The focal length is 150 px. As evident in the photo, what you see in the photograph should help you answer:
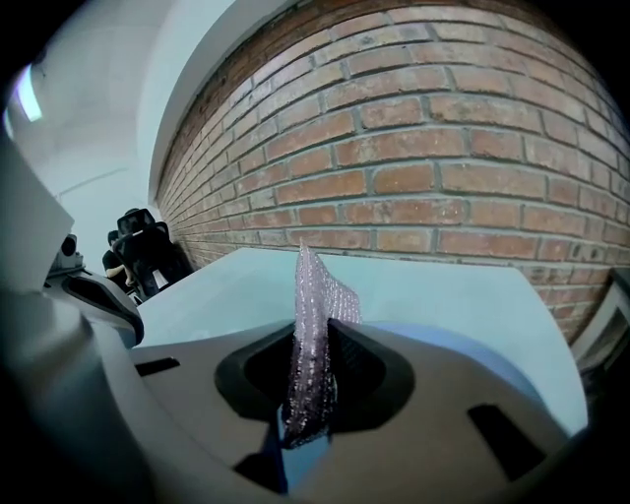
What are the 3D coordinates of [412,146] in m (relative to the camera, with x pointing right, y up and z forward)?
(0.161, 0.171, 0.191)

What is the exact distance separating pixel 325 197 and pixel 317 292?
0.835 ft

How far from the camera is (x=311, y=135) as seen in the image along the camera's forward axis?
10.39 inches

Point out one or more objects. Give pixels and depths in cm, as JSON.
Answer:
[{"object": "scrubber", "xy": [318, 294], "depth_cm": 10.1}]

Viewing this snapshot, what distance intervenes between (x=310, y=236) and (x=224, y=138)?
1.474ft

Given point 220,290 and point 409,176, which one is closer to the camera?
point 409,176

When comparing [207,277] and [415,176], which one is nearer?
[415,176]

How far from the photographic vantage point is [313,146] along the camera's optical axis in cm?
27.3

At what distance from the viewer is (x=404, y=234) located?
0.854 ft

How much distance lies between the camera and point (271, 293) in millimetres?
252

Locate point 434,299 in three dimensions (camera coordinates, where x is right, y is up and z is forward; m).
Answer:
(0.164, -0.070, 0.167)

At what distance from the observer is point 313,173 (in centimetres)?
30.0

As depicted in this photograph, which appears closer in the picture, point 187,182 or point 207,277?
point 207,277

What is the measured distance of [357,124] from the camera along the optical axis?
21.7cm

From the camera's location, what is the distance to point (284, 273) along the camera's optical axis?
31.2 centimetres

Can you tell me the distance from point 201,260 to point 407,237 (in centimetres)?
132.1

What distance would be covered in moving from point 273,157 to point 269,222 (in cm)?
18.6

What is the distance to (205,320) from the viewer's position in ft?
0.66
